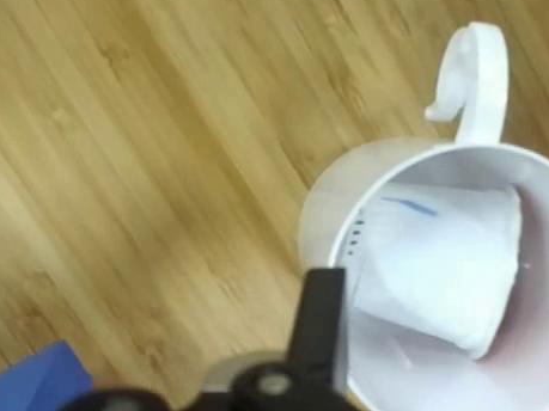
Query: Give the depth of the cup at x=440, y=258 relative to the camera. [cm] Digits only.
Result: 23.1
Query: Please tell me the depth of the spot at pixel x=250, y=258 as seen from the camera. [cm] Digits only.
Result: 28.1
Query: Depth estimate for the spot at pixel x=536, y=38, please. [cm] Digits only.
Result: 27.9
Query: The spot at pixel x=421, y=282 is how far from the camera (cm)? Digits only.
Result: 23.2
